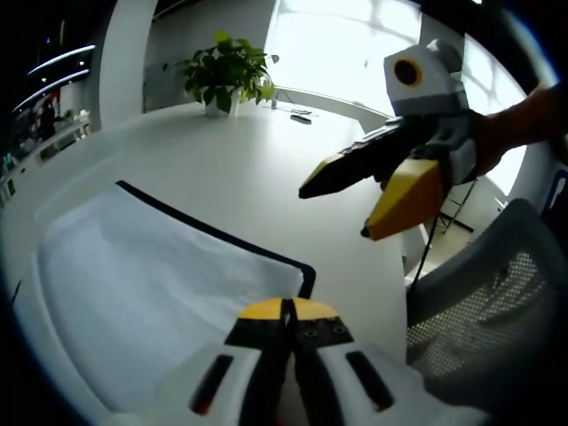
The point at (212, 181) appears at a camera distance of 9.6 in.
The point at (159, 96) has a depth from the camera of 81.8 in.
The camera sees the point at (314, 72) at a depth of 67.2 in.
